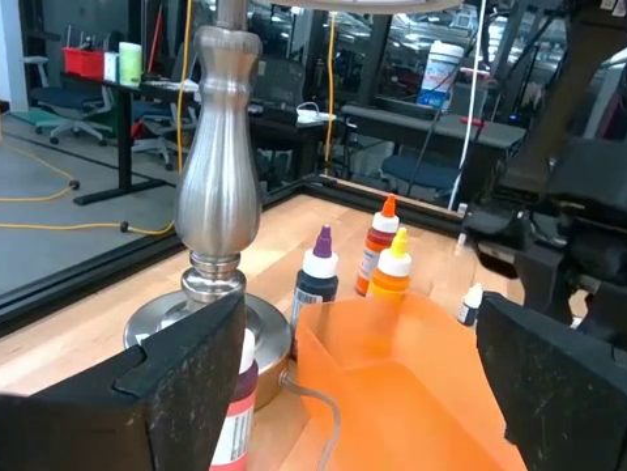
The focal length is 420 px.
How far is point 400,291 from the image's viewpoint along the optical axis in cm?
37.8

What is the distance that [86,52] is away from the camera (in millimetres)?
2291

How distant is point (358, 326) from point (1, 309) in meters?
0.295

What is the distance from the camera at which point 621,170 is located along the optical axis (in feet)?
0.663

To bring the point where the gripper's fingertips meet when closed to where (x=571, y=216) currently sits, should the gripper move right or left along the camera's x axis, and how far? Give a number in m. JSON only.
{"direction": "right", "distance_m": 0.134}

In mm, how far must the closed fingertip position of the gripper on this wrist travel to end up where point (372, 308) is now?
256

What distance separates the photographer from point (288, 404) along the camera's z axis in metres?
0.320

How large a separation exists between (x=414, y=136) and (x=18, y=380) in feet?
3.304

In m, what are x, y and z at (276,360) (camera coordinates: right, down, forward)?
(-0.027, 0.090, 0.305)

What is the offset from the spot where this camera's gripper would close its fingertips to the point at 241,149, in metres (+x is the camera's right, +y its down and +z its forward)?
(-0.061, -0.076, 0.172)

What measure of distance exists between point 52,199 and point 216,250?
260.7 centimetres

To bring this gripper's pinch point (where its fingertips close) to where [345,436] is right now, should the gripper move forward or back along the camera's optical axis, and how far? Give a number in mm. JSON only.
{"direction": "forward", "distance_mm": 165}

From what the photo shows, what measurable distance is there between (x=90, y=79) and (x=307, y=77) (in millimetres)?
1348

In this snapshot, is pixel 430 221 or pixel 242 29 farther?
pixel 430 221

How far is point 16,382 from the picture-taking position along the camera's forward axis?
29.8 centimetres

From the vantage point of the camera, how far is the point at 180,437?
0.072m

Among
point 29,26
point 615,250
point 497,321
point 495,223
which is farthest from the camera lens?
point 29,26

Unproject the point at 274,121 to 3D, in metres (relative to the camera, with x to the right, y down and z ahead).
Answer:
(-0.189, -0.563, 2.096)

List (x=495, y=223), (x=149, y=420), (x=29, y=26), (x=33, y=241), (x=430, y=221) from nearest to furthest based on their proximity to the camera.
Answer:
(x=149, y=420)
(x=495, y=223)
(x=430, y=221)
(x=33, y=241)
(x=29, y=26)

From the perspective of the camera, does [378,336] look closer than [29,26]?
Yes

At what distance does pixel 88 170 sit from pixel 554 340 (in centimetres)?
334.7

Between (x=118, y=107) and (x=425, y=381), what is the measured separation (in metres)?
2.648

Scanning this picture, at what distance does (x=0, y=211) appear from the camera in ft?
7.246

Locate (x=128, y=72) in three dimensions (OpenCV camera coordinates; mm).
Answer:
(-928, -817, 2145)

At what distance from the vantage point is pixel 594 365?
0.065 m

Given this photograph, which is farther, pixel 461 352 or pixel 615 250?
pixel 461 352

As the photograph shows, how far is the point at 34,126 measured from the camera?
3.434m
